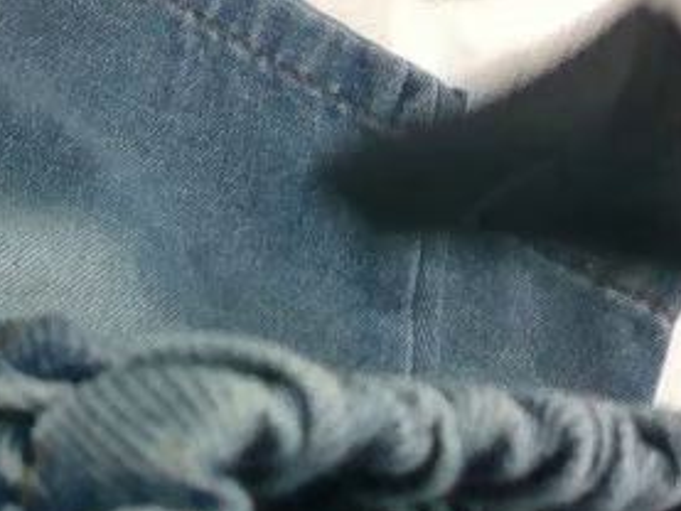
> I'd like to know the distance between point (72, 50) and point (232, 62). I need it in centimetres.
Approx. 4.0 centimetres.
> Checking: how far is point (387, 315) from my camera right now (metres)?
Approx. 0.358 metres.
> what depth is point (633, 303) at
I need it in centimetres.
Approx. 39.6 centimetres.
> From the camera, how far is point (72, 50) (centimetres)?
Approx. 34.8 centimetres.
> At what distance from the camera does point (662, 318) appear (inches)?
Approx. 15.7 inches.
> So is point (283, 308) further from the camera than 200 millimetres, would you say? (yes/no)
Yes.
